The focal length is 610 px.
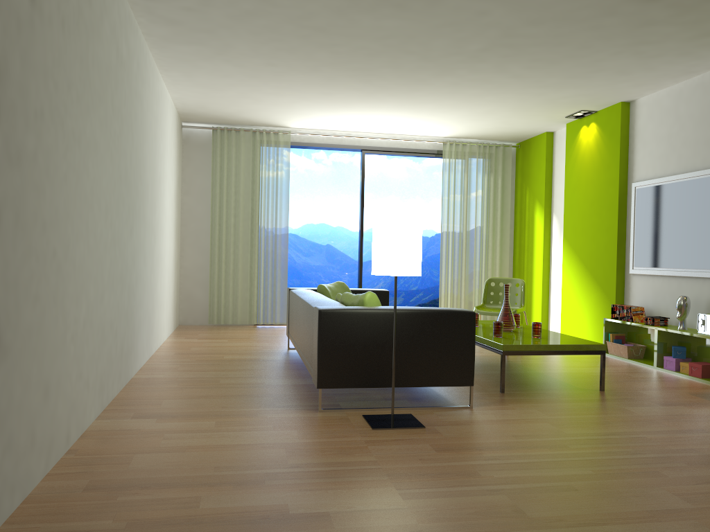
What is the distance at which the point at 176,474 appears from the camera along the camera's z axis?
8.62 ft

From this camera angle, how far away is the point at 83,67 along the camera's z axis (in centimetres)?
305

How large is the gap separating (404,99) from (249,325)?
11.9 ft

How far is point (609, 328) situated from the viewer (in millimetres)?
6326

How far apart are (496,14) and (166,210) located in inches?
154

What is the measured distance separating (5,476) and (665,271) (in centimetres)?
558

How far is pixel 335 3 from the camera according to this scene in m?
4.10

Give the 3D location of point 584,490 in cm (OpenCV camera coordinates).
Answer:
(95, 93, 255)

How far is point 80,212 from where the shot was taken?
120 inches

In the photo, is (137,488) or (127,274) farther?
(127,274)

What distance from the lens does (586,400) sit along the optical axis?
4225 millimetres

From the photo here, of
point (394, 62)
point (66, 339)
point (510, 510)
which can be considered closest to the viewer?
point (510, 510)

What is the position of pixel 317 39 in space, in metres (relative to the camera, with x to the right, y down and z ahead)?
(-0.29, -1.77, 4.79)

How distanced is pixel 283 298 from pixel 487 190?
10.6 ft

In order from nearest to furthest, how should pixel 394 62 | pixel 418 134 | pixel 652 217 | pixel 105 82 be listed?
pixel 105 82 < pixel 394 62 < pixel 652 217 < pixel 418 134

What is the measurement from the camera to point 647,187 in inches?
240

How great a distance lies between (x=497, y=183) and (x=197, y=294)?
441cm

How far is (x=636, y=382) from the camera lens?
193 inches

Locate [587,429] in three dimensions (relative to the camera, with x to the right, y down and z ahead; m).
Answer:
(1.32, 0.93, 3.49)

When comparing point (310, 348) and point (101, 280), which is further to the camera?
point (310, 348)

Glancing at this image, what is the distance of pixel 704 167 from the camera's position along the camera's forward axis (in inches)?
212

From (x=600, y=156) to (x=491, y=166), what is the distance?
207 cm

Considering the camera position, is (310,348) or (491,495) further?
(310,348)
